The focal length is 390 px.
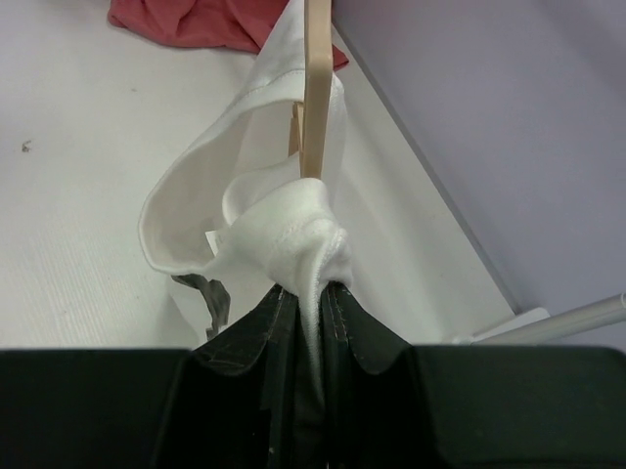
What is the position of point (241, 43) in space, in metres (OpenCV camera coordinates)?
(-0.114, -0.316, 0.637)

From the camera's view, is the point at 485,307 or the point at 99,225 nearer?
the point at 99,225

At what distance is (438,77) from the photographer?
0.642 metres

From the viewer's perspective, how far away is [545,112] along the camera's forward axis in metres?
0.521

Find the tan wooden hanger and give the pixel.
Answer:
[315, 87]

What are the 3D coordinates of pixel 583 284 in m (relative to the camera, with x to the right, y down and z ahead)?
(0.397, 0.075, 0.552)

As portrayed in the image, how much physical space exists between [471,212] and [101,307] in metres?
0.585

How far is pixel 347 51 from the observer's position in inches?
29.54

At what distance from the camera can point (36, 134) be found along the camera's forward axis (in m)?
0.481

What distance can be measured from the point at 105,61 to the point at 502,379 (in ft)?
2.185

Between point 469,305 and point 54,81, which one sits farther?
point 469,305

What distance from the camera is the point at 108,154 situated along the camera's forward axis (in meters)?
0.501

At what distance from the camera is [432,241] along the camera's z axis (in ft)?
2.052

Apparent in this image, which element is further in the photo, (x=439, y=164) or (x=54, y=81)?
(x=439, y=164)

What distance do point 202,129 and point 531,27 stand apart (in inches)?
18.47

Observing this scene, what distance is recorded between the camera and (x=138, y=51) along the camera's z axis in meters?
0.582

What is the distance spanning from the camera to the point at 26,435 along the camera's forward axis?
0.096 ft

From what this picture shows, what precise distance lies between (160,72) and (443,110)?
46.2 cm
